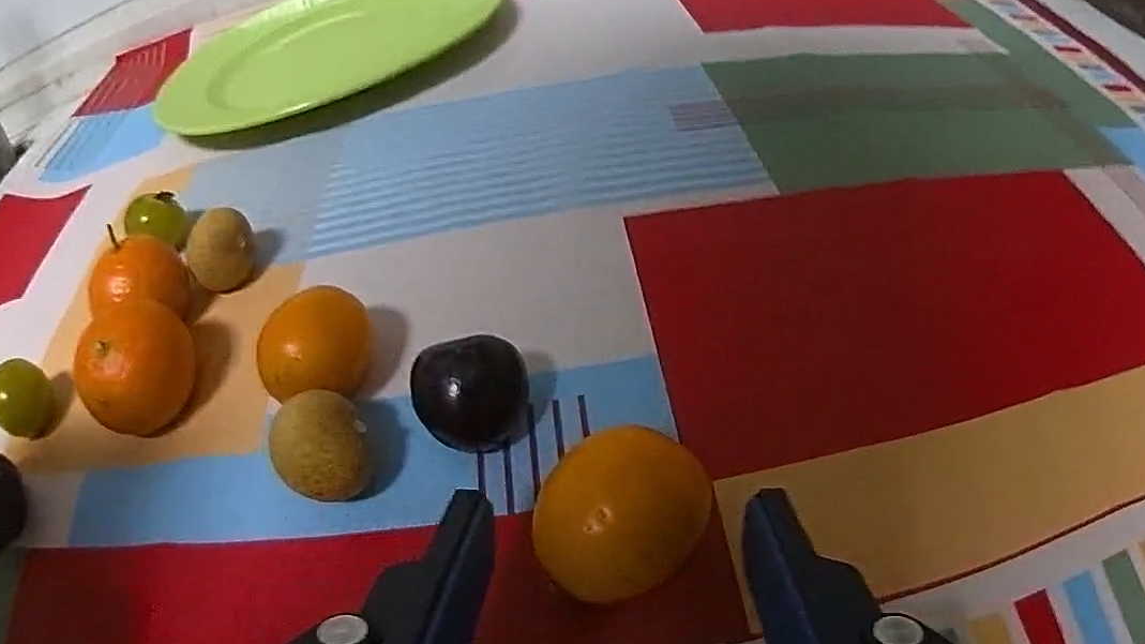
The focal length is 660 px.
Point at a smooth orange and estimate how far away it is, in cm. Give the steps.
Position in the image: (622, 511)
Endpoints: (560, 585), (679, 443)
Size in the image = sqrt((679 - 560)^2 + (585 - 443)^2) = 185 px
Actual size: about 3.5 cm
Depth = focal length * actual size / size in the image = 660 * 3.5 / 185 = 12.5 cm
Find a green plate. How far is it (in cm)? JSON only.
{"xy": [343, 38], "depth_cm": 34.9}
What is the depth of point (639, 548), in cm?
11.4
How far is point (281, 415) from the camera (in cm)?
13.9
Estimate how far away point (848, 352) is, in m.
0.17
